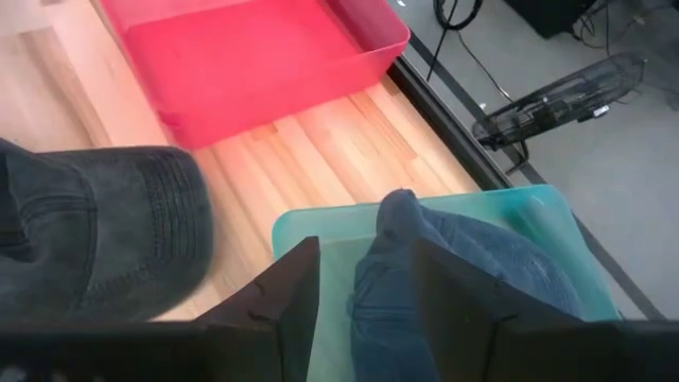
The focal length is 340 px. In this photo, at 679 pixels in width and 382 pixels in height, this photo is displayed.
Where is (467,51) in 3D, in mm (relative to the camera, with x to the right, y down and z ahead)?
(691, -757, 1823)

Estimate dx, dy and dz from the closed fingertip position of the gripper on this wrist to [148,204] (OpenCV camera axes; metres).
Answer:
(-0.144, -0.011, 0.132)

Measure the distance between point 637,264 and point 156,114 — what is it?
1.938m

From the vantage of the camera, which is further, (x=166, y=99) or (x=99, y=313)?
(x=166, y=99)

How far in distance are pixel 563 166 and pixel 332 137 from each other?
5.565ft

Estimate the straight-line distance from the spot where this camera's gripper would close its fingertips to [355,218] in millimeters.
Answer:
149

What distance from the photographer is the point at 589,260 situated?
28.3cm

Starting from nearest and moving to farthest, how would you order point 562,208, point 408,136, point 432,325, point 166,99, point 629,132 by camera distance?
point 432,325 < point 562,208 < point 166,99 < point 408,136 < point 629,132

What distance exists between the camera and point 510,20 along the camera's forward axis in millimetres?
2023

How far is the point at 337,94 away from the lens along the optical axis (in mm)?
375

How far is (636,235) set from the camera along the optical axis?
156.8 centimetres

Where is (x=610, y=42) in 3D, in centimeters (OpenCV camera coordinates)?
(170.2, -93.9, 212.3)

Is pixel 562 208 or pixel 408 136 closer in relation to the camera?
pixel 562 208

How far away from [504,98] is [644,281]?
1.021m

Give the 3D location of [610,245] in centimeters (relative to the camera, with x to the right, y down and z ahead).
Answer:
(121.2, 23.1, 151.2)

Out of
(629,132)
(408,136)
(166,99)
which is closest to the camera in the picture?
(166,99)

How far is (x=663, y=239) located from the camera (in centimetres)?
159.5

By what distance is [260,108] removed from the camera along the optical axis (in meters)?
0.319

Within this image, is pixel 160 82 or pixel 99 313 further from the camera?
pixel 160 82

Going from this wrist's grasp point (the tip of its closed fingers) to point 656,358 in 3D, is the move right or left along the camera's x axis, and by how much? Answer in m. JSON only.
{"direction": "right", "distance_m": 0.023}

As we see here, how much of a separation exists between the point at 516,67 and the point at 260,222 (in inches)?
78.35

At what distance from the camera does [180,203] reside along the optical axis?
0.249 m

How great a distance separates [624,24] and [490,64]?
3.998ft

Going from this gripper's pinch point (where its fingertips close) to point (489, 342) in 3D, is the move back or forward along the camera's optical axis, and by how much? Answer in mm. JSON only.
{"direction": "back", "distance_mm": 45}

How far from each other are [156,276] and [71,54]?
0.250 meters

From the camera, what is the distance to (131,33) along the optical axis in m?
0.362

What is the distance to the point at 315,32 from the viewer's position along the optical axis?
0.419 metres
